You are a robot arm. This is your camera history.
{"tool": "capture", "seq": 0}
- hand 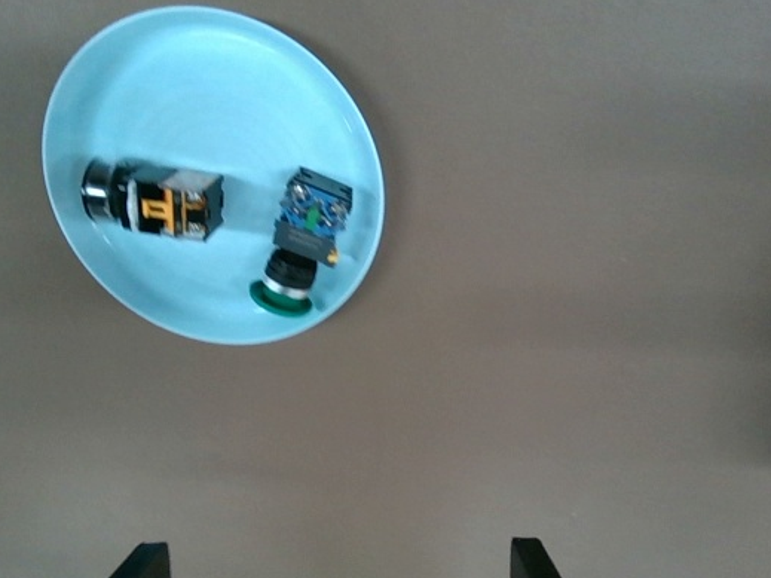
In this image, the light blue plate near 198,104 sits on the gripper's left.
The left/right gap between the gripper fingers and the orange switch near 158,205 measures 0.106 m left.
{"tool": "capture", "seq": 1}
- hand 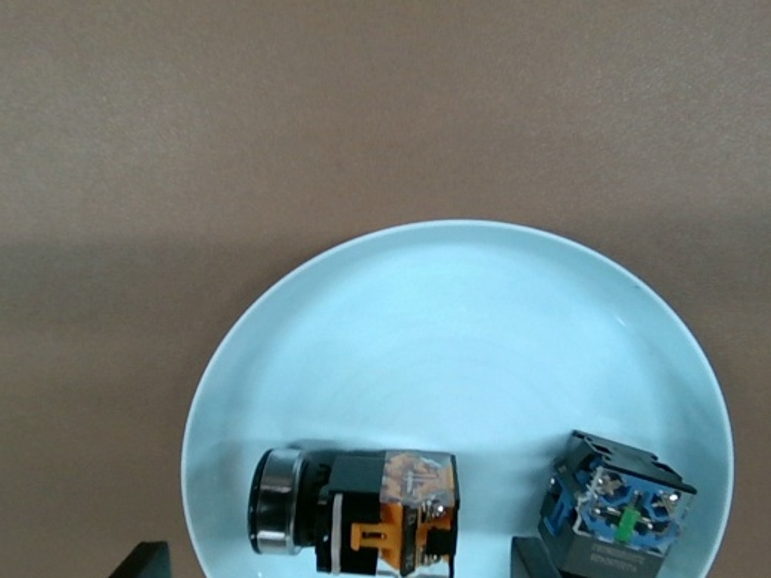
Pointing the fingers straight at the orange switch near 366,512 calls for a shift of 0.006 m right and 0.006 m up.
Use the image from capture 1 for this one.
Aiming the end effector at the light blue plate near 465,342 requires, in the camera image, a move up.
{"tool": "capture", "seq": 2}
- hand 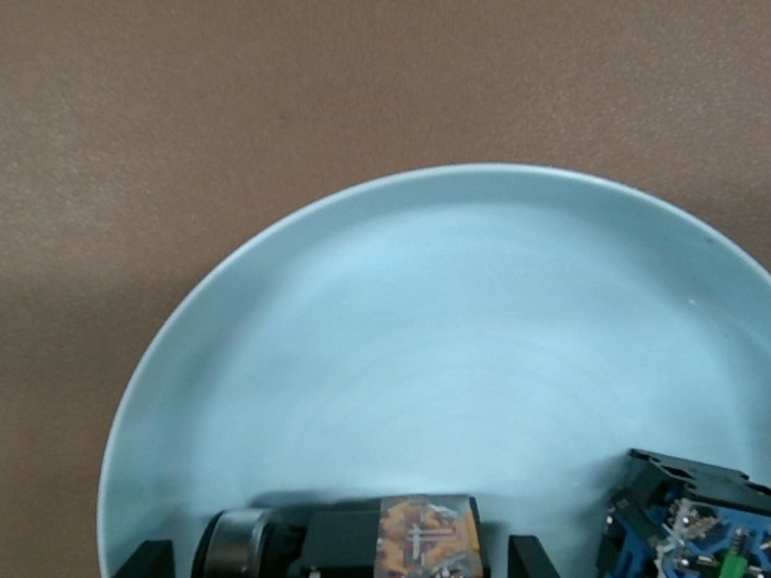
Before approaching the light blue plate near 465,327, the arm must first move 0.032 m right and 0.065 m up.
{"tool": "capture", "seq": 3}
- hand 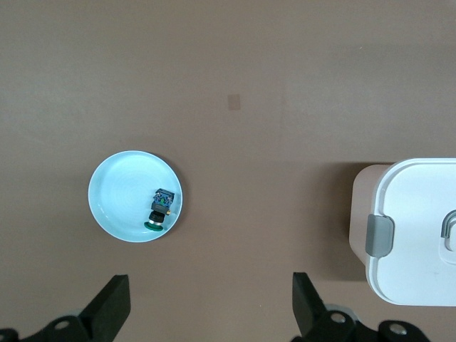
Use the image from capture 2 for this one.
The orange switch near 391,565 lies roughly 0.042 m from the fingertips.
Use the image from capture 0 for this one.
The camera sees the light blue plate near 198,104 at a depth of 0.306 m.
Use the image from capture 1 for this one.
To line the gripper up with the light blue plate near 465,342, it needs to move 0.039 m right.
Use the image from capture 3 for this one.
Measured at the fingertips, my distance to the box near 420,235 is 0.389 m.
